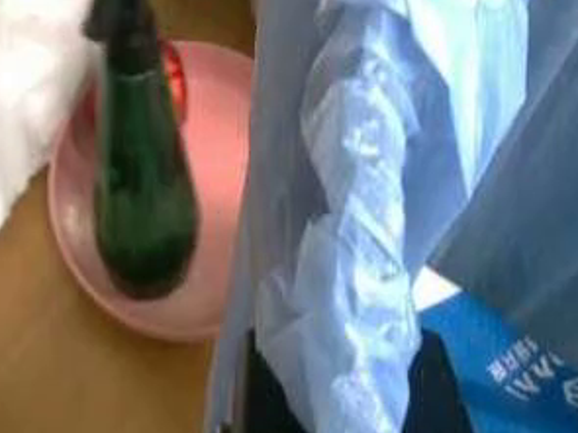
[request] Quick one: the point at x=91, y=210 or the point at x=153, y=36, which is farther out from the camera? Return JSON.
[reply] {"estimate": "point at x=91, y=210"}
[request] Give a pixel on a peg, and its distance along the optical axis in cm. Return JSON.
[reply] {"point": null, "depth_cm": null}
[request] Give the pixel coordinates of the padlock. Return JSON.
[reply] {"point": null}
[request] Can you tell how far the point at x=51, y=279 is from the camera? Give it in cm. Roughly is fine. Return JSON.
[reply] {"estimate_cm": 48}
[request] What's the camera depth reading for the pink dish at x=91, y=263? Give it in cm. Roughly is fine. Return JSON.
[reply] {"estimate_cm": 47}
